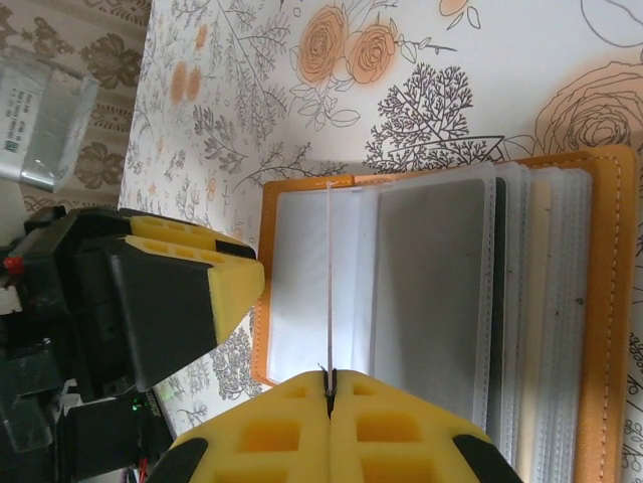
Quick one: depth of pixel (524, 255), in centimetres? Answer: 10.9 cm
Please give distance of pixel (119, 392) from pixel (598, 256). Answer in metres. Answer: 0.172 m
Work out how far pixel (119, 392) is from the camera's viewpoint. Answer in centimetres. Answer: 15.4 cm
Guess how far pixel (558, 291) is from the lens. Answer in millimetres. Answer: 106 mm
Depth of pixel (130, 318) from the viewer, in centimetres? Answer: 14.5 cm
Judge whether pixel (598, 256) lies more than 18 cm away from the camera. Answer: no
